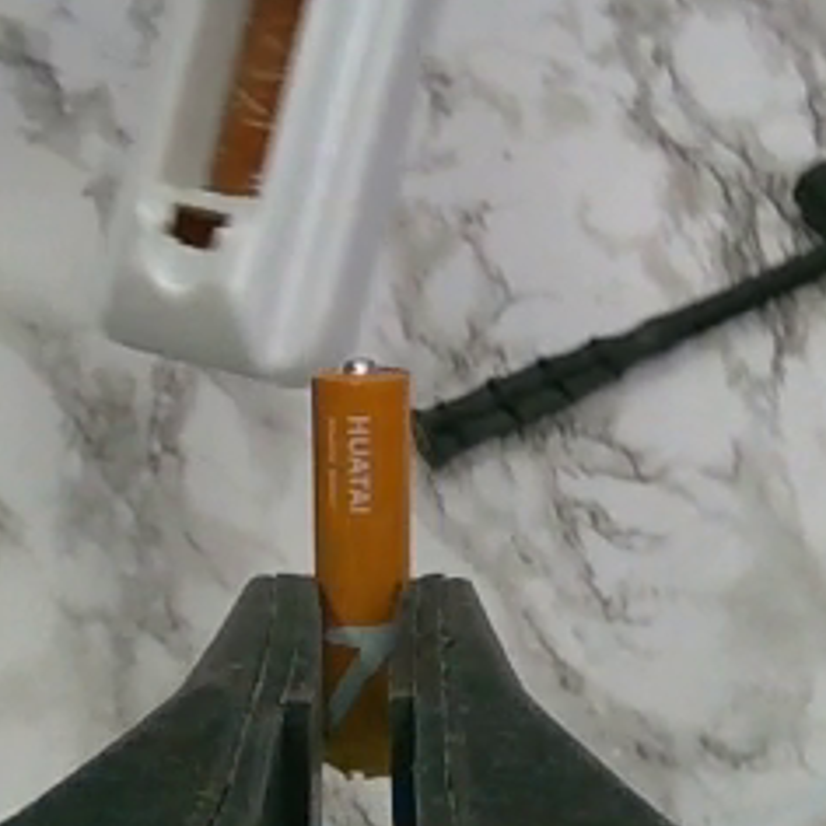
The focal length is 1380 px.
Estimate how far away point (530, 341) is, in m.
0.494
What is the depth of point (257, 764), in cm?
9.3
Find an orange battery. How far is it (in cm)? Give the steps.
Pixel: (358, 397)
Edge pixels: (362, 362), (362, 771)
Size in the image = 771 − 362 = 409 px
True size ≈ 4.3 cm
Distance = focal length × true size ÷ size in the image = 1380 × 4.3 ÷ 409 = 14.5 cm
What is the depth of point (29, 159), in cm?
57.3
